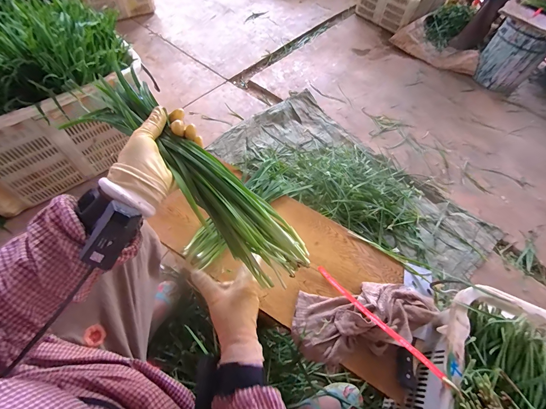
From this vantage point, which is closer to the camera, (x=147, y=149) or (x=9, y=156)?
(x=147, y=149)

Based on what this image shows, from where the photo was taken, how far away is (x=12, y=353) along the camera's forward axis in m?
0.291

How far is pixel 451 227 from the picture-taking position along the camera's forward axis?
3.468 feet

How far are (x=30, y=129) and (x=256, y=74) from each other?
1036 millimetres

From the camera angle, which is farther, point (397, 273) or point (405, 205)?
point (405, 205)

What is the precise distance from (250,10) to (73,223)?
1927 millimetres

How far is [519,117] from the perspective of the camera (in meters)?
1.470

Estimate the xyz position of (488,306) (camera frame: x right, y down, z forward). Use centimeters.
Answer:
(45.4, 21.4, 57.1)

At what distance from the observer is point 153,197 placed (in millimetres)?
321

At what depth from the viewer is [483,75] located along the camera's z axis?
5.088ft

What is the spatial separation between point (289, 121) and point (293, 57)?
0.548 m

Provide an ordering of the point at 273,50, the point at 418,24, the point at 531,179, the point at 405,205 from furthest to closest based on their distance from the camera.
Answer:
the point at 418,24 > the point at 273,50 > the point at 531,179 > the point at 405,205

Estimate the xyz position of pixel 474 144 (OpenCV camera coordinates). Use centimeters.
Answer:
(97.9, -29.2, 131.8)

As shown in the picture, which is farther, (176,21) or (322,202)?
(176,21)

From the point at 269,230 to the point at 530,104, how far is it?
1.985 m

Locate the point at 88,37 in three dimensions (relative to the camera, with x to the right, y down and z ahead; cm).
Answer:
(-53.4, -48.4, 78.6)

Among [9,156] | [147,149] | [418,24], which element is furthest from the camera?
[418,24]

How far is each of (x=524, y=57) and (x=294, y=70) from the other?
1.173 meters

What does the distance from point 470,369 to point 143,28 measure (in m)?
2.007

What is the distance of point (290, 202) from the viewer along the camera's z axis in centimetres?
76.6

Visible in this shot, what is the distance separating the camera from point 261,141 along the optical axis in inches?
47.27

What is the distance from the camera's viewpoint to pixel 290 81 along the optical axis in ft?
4.743

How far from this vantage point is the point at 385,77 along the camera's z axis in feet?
4.915
